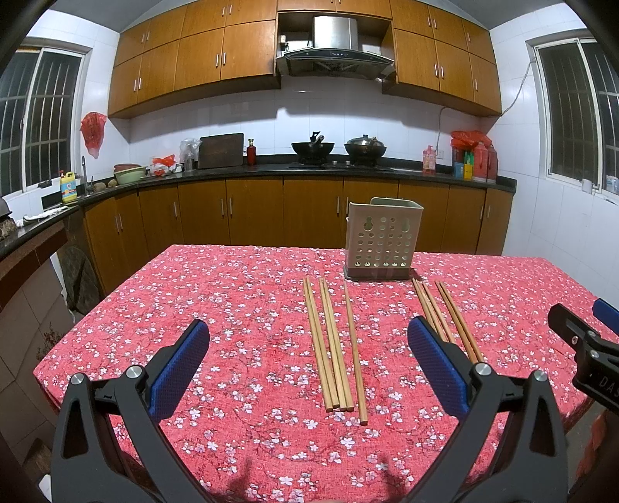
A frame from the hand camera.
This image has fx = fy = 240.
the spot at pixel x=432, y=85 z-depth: 136.1 centimeters
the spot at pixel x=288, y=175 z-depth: 145.9 centimeters
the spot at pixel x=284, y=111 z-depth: 179.3 centimeters
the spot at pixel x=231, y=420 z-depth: 17.7 centimeters
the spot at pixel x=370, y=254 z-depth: 42.5 centimeters
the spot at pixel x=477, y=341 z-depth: 26.3 centimeters
